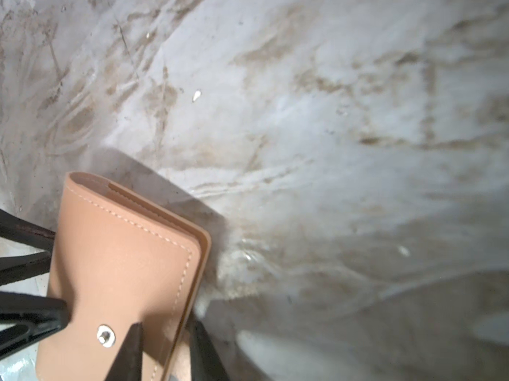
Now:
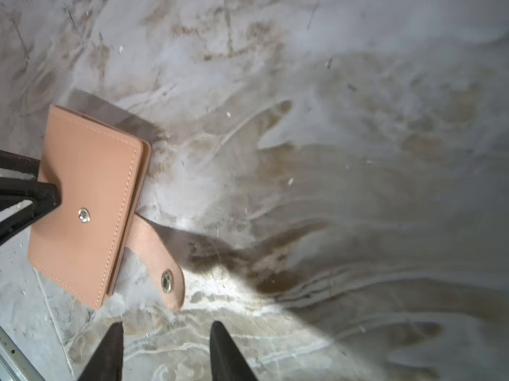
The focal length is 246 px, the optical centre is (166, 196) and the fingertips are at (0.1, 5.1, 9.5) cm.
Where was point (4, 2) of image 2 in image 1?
[39, 10]
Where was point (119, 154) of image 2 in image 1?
[164, 259]
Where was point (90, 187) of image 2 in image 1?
[117, 298]
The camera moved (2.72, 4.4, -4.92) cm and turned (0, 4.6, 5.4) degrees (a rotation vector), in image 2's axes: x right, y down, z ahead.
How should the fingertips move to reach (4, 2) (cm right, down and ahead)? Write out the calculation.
Same point in image 1: (39, 10)
Lens distortion: small, but non-square pixels can throw off triangulation
Depth by eye: about 19.5 cm
Right of the camera: about -12.9 cm
Down from the camera: about -14.4 cm
Offset = (right, down, depth) - fingertips = (-12.9, -14.4, 19.5) - (0.1, 5.1, 9.5) = (-13.0, -19.5, 10.0) cm
Would the fingertips close on that exact spot? no
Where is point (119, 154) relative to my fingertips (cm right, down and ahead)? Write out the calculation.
Same point in image 1: (164, 259)
Lens distortion: small
Corrected for the turn = (164, 259) rotated by (0, -4.6, -5.4) degrees = (150, 260)
Shift in y = 260 - 154 = 106 px
Pixels from centre = 260 - 196 = 64 px
Depth = (focal length * move down - pixels from centre * move ahead) / shift = (246 * 4.4 - 64 * (-4.92)) / 106 = (1082.4 - (-314.88)) / 106 = 1397.28 / 106 = 13.2 cm
Right of the camera: about -2.6 cm
Down from the camera: about -2.1 cm
Offset = (right, down, depth) - fingertips = (-2.6, -2.1, 13.2) - (0.1, 5.1, 9.5) = (-2.7, -7.2, 3.7) cm
Would the fingertips close on that exact spot? no
